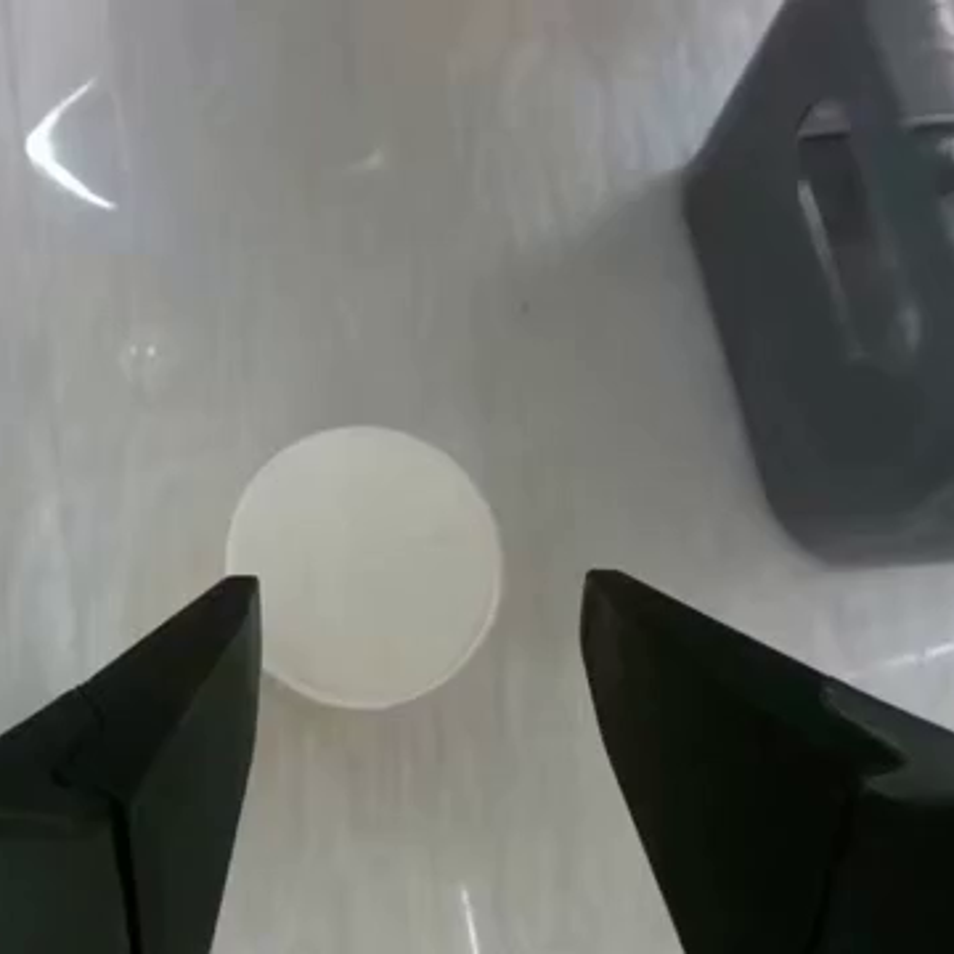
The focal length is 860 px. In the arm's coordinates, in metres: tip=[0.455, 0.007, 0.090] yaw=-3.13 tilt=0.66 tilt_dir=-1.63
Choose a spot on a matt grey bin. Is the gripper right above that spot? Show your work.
Matt grey bin: pixel (920, 319)
Where the gripper would land: (388, 676)
Error right in the picture ~ 0.090 m
Error up in the picture ~ 0.058 m
Picture right, in the arm's axes = (cos(yaw), sin(yaw)) = (cos(-3.13), sin(-3.13)) = (-1.000, -0.012)
Picture up, in the arm's axes = (-sin(yaw), cos(yaw)) = (0.012, -1.000)
Move = error right * picture right + error up * picture up = 0.090 * (-1.000, -0.012) + 0.058 * (0.012, -1.000) = (-0.089, -0.059) m
Goal = tip + move = (0.455, 0.007) + (-0.089, -0.059) = (0.366, -0.052) m
Length of the move = sqrt((-0.089)**2 + (-0.059)**2) = 0.107 m
Lined up (within 0.02 m)? 0.107 >= 0.02, so no
